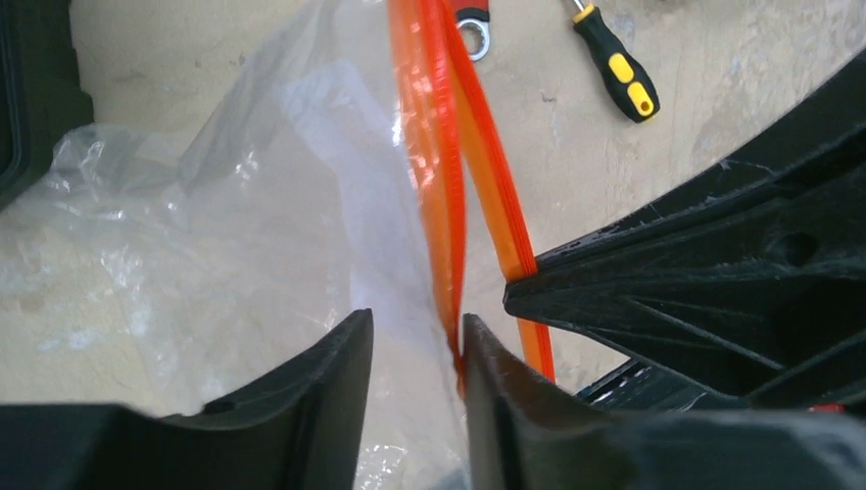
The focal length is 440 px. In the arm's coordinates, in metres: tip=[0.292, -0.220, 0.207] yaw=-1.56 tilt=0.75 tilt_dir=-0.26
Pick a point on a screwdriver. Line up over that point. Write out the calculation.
Screwdriver: pixel (629, 87)
Going straight down, the gripper lands at: (364, 246)
Error right in the picture ≈ 0.203 m
Error up in the picture ≈ 0.126 m
Picture right, in the arm's axes = (cos(yaw), sin(yaw)) = (cos(-1.56), sin(-1.56)) = (0.011, -1.000)
Picture up, in the arm's axes = (-sin(yaw), cos(yaw)) = (1.000, 0.011)
Move = error right · picture right + error up · picture up = 0.203 · (0.011, -1.000) + 0.126 · (1.000, 0.011) = (0.128, -0.202) m
Goal = tip + move = (0.292, -0.220) + (0.128, -0.202) = (0.420, -0.422) m
Distance to move = √(0.128² + (-0.202)²) = 0.239 m
Lined up before the move (within 0.02 m)? 0.239 ≥ 0.02, so no
